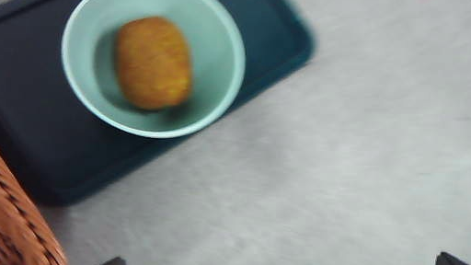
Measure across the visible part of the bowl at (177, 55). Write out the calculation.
Real size ≈ 12.4 cm
Endpoints: (62, 55), (244, 55)
Size in pixels = 244 - 62 = 182 px
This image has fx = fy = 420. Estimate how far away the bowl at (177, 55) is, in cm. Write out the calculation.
Distance = focal length * real size / size in pixels = 420 * 12.4 / 182 = 28.6 cm
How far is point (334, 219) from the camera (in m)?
0.367
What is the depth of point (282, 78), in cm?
38.1
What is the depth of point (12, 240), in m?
0.287
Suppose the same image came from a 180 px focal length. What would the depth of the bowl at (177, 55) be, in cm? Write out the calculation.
Distance = focal length * real size / size in pixels = 180 * 12.4 / 182 = 12.3 cm
